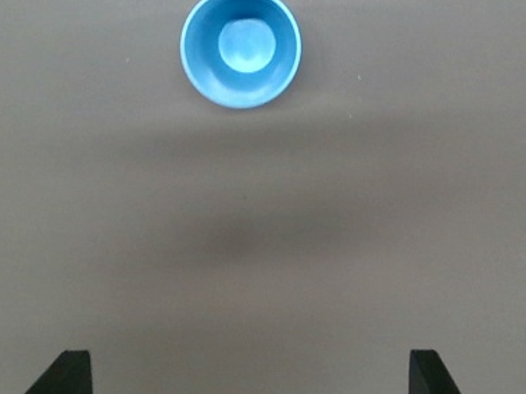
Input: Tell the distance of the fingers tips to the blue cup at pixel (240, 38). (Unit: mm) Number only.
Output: 324
